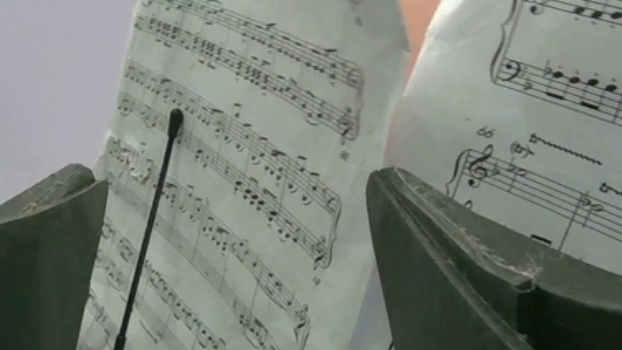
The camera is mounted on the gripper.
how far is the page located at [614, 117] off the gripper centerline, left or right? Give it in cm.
Looks like 9.0 centimetres to the right.
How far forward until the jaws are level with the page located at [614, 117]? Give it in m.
The page located at [614, 117]: 0.005 metres.
